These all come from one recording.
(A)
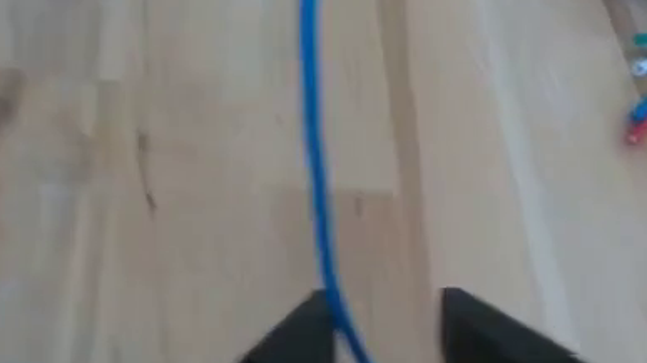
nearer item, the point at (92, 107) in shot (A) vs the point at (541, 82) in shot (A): the point at (92, 107) in shot (A)
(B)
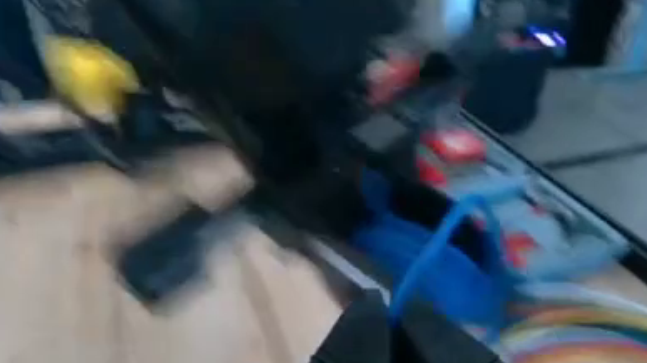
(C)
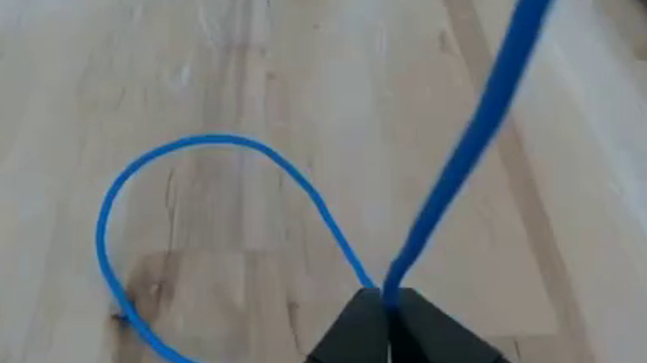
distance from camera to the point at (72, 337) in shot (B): 15.2 inches
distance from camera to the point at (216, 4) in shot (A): 7.5 inches
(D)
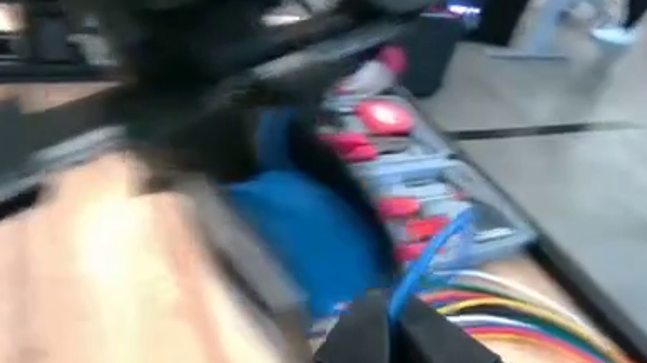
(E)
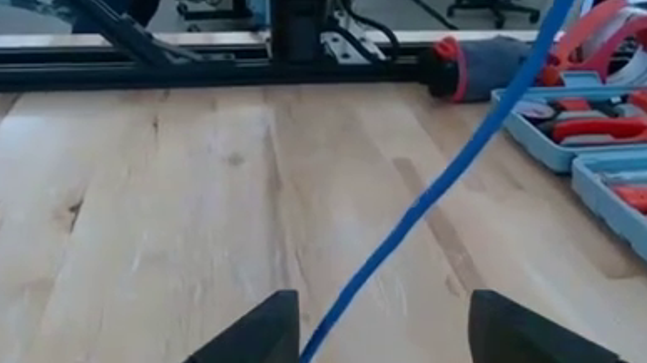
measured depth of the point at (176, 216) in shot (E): 13.7 inches
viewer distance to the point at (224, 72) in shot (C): 8.8 inches
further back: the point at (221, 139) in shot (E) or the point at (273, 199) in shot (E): the point at (221, 139) in shot (E)
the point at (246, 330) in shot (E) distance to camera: 3.2 inches
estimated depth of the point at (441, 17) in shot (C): 10.5 inches
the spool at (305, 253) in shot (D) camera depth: 5.6 inches
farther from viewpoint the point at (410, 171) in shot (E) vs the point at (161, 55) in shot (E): the point at (161, 55) in shot (E)
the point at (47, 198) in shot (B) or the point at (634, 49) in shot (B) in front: the point at (47, 198) in shot (B)
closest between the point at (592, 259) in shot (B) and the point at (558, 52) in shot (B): the point at (592, 259) in shot (B)
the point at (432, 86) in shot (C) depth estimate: 9.1 inches
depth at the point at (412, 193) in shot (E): 14.9 inches
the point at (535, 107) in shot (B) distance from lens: 98.8 inches
